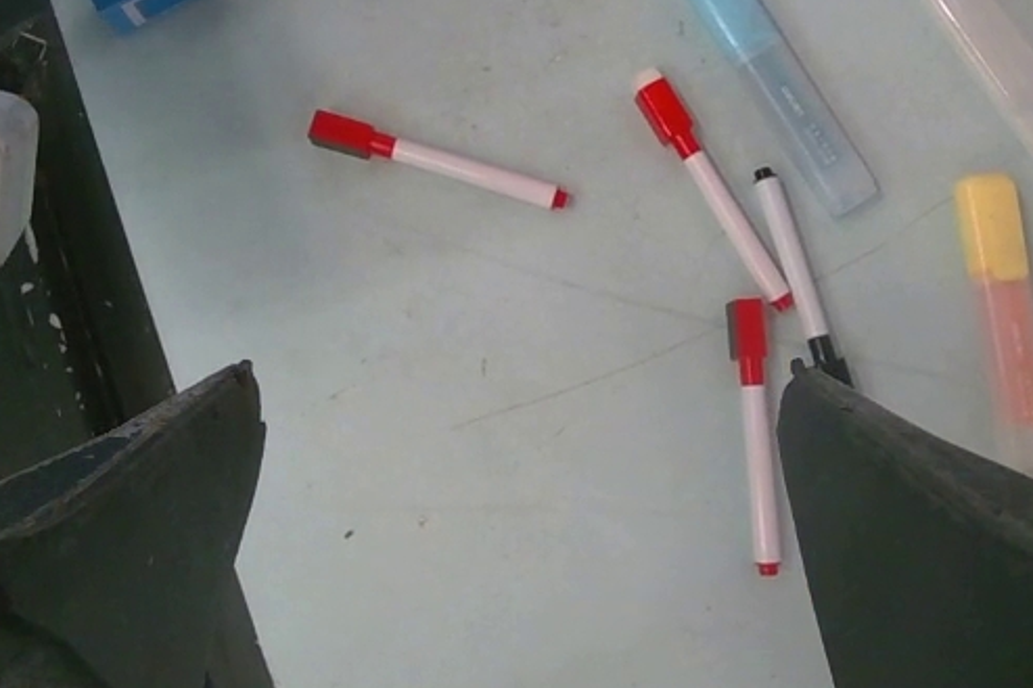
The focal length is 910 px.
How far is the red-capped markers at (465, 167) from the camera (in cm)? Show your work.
Actual size ~ 10.6 cm
Endpoints: (312, 125), (570, 196)
Apparent size = sqrt((570 - 312)**2 + (196 - 125)**2) = 268 px
Distance from the camera = focal length * actual size / apparent size = 910 * 10.6 / 268 = 36.0 cm
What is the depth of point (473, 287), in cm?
35.9
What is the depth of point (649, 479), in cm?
34.9
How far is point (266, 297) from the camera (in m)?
0.36
